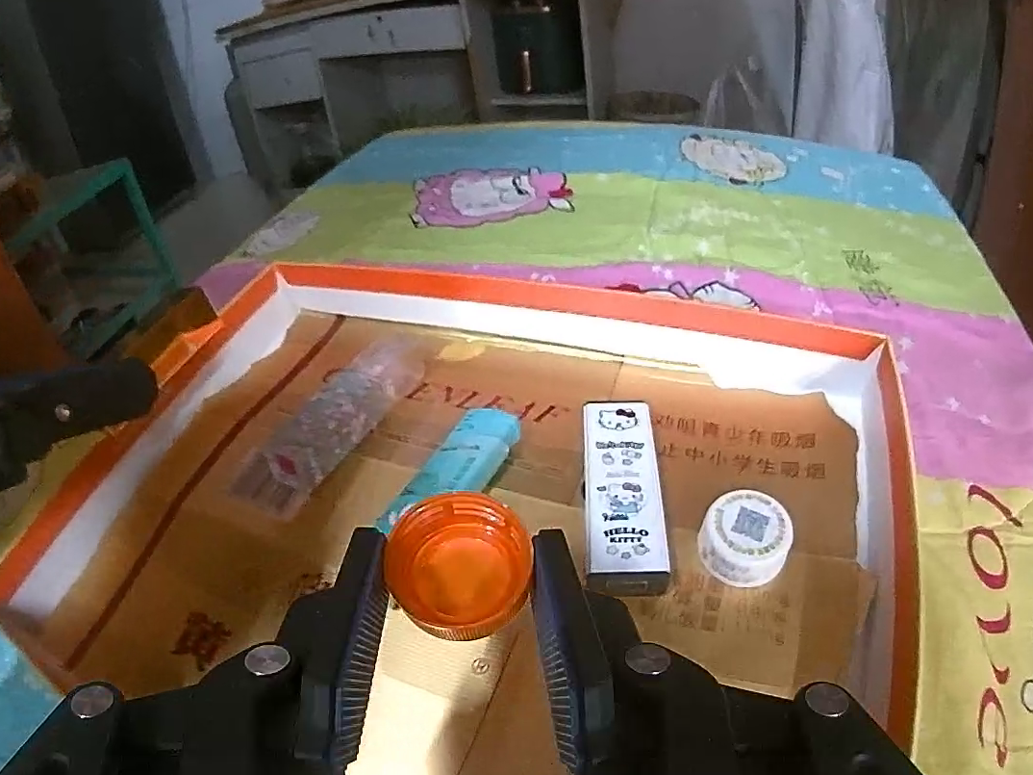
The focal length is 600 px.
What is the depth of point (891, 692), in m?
0.112
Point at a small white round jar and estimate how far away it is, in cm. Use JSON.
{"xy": [743, 532], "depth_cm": 16.1}
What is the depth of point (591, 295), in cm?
24.0
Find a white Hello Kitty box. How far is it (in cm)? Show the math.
Pixel: (624, 497)
Edge pixels: (584, 501), (662, 496)
Apparent size = sqrt((662 - 584)**2 + (501 - 496)**2) = 78 px
True size ~ 2.5 cm
Depth = focal length * true size / apparent size = 600 * 2.5 / 78 = 19.2 cm
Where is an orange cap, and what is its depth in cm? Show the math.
Pixel: (459, 574)
Edge pixels: (458, 491), (458, 640)
Apparent size = 640 - 491 = 149 px
True size ~ 3.1 cm
Depth = focal length * true size / apparent size = 600 * 3.1 / 149 = 12.5 cm
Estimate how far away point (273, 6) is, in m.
1.604
